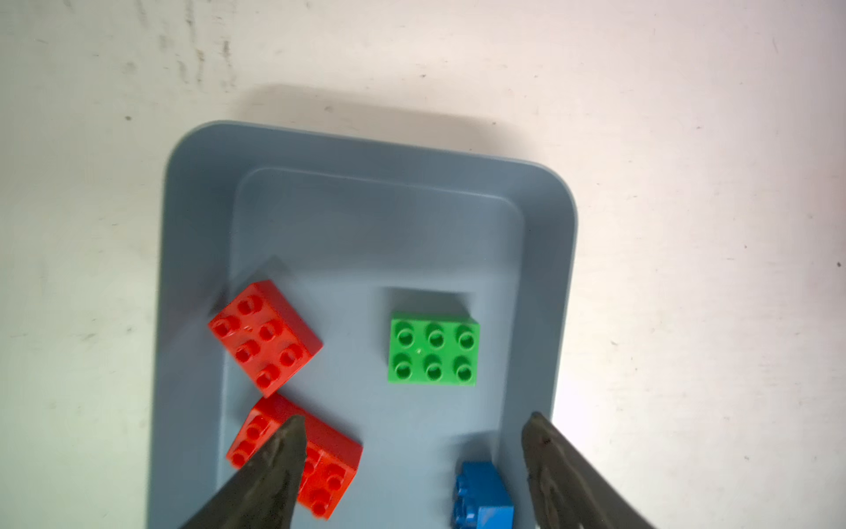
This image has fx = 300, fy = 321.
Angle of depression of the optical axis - 84 deg
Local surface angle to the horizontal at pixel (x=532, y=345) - 74 deg
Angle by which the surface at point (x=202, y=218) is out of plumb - 11 deg
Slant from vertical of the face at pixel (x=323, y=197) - 89 deg
